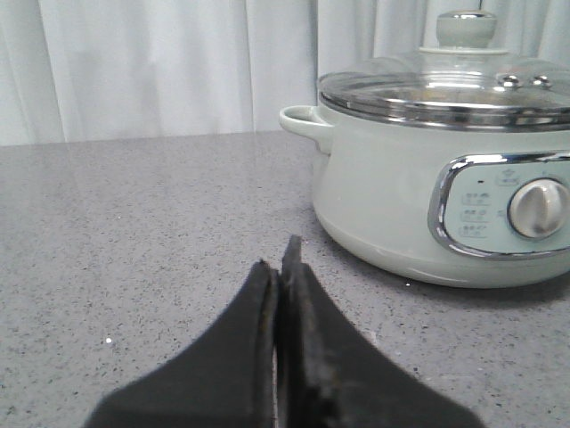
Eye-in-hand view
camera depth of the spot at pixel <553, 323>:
30.2 cm.
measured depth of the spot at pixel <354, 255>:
36.4 cm.
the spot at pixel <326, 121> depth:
35.1 cm.
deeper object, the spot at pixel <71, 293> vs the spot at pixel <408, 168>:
The spot at pixel <71, 293>.
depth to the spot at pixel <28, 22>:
64.1 cm.
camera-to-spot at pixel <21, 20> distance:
63.8 cm.
